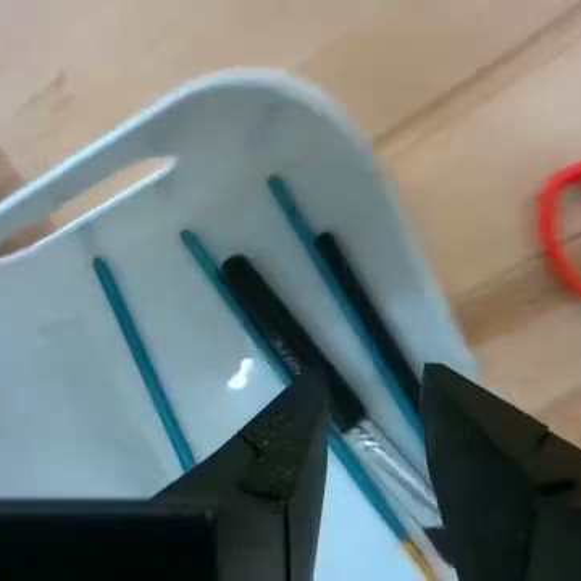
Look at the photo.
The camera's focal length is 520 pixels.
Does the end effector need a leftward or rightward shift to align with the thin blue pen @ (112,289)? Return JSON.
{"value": "left"}
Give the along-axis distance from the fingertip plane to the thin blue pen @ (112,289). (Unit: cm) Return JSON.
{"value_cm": 8.0}
